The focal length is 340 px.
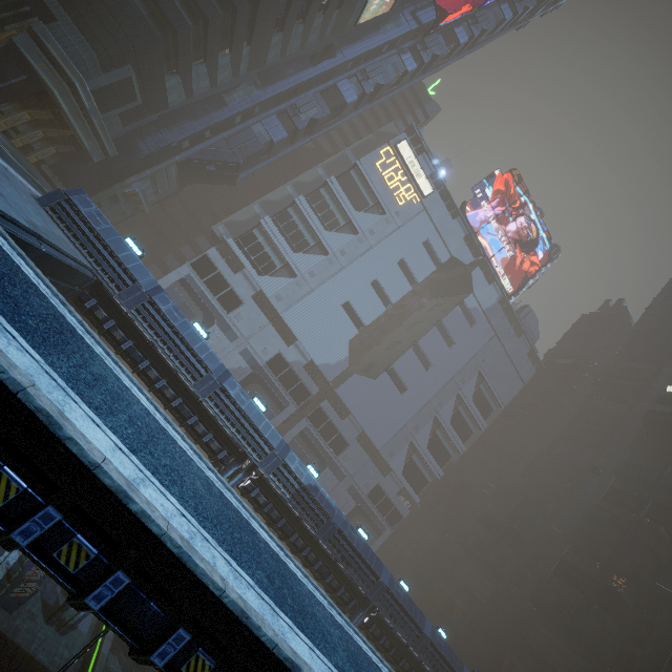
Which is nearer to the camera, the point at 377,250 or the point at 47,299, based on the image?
the point at 47,299

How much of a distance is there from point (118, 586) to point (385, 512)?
54.8m

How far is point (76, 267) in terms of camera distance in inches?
558

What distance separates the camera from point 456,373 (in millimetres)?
57625

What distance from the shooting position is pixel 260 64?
3675 centimetres

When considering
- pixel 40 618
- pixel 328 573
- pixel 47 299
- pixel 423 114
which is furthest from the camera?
pixel 423 114

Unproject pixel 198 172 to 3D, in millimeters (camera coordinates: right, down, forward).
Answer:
(-16631, -19817, 40781)

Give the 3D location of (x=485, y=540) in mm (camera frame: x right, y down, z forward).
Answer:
(21695, 29612, 48719)

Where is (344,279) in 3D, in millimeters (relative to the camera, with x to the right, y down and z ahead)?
(1331, -8375, 50094)

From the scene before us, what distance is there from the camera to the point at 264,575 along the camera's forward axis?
6738 millimetres

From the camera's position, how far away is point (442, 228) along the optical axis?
187ft

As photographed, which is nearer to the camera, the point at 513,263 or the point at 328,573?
the point at 328,573

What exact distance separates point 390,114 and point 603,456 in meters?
73.7

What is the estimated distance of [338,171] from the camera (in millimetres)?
53094

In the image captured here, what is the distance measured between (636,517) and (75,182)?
70.0 m

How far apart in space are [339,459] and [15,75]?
49.9m

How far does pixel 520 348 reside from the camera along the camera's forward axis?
63.4 metres

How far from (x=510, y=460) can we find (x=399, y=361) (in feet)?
97.0

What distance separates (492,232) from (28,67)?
62.3 metres

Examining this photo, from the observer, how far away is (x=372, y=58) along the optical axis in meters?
45.8

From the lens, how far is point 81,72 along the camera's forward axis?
24453 mm

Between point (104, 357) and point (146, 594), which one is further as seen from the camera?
point (104, 357)

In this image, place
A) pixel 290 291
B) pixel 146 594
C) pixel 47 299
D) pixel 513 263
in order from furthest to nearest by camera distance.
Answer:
1. pixel 513 263
2. pixel 290 291
3. pixel 47 299
4. pixel 146 594
